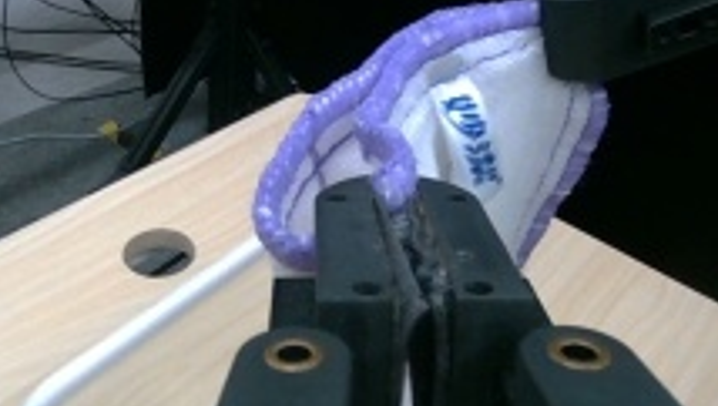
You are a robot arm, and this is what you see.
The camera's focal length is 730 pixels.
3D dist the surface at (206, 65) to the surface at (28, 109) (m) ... 0.52
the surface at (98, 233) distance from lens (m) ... 0.51
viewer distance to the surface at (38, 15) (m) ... 2.06
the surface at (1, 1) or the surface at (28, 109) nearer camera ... surface at (28, 109)
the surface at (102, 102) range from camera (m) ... 1.79
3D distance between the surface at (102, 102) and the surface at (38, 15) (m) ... 0.49
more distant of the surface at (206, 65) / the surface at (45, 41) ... surface at (45, 41)
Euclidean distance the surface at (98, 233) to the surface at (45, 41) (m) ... 1.68
